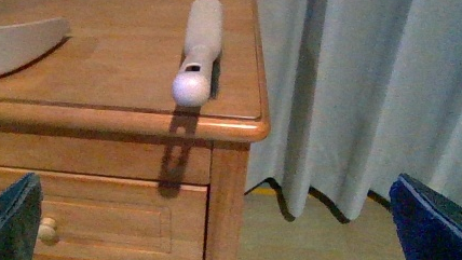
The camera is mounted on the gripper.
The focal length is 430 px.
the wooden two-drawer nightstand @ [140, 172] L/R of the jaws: left
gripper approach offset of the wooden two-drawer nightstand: 27.6cm
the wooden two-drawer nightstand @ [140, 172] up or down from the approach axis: down
